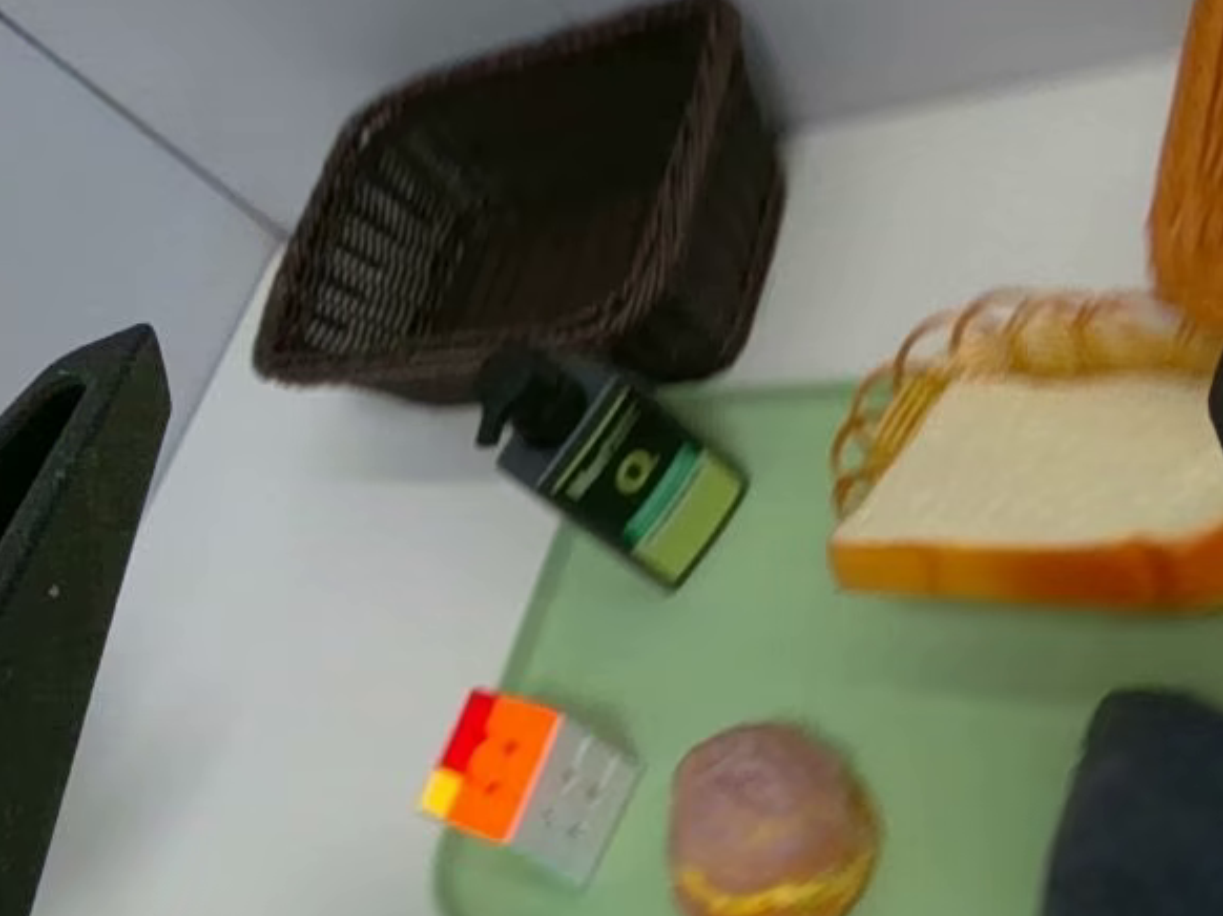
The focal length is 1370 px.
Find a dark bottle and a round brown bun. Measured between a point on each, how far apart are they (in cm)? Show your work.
Dark bottle: at (608, 456), depth ≈ 54.6 cm
Round brown bun: at (776, 835), depth ≈ 44.9 cm
Offset in the image plane ≈ 13.3 cm
Depth offset = 54.6 - 44.9 = 9.7 cm
Total distance = √(offset in the image plane² + depth offset²) = √(13.3² + 9.7²) = 16.5 cm
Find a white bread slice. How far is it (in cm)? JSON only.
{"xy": [1055, 494], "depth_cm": 41.3}
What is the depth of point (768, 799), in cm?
45.2
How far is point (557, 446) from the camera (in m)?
0.54
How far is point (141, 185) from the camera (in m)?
0.96
